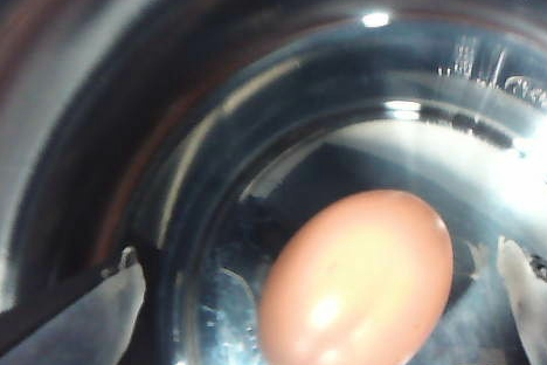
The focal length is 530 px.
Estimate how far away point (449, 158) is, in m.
0.199
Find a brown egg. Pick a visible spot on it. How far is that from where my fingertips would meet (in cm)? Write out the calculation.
Where the fingertips would meet: at (326, 264), depth ≈ 13.4 cm
Brown egg: at (358, 286), depth ≈ 12.2 cm
Forward = object depth - fingertip depth = 12.2 - 13.4 = -1.2 cm
Right of the fingertips ≈ 0.7 cm
Down from the fingertips ≈ 0.3 cm
Total distance = √(forward² + right² + down²) = √((-1.2)² + 0.7² + 0.3²) = 1.4 cm
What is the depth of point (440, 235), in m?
0.129
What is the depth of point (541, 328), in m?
0.115
